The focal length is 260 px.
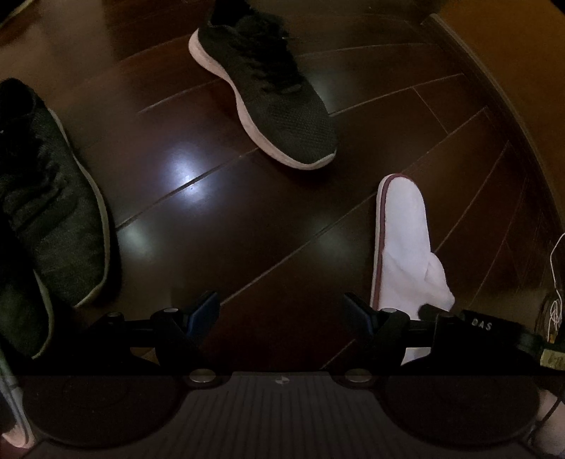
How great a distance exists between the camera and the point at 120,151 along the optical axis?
245mm

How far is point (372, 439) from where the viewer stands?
39 millimetres

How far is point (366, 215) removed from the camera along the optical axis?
306 millimetres

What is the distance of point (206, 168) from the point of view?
26.7cm

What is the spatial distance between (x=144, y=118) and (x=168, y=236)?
0.500 ft

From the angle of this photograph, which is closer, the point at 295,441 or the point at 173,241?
the point at 295,441

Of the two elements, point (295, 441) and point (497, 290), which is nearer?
point (295, 441)

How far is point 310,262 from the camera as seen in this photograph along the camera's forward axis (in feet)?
0.901

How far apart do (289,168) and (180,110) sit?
152 millimetres

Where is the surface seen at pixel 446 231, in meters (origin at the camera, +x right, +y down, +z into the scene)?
(0.246, -0.006, 0.341)

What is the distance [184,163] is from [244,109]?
0.283 feet

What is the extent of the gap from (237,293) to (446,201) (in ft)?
1.114

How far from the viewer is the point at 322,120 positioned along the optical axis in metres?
0.266

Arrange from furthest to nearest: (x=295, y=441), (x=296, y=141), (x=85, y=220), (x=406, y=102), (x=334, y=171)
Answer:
1. (x=406, y=102)
2. (x=334, y=171)
3. (x=296, y=141)
4. (x=85, y=220)
5. (x=295, y=441)

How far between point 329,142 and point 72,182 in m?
0.271

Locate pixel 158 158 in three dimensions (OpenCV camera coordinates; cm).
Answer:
(-13.7, -8.5, 25.6)

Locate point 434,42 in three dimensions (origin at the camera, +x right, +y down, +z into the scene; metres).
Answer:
(0.454, -0.580, 0.525)

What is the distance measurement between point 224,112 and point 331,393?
0.310 m

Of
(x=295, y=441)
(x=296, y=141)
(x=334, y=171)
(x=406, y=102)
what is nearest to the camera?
(x=295, y=441)

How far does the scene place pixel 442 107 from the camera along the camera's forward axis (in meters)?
0.419

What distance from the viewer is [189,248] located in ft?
0.807

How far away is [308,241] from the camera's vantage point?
279 mm
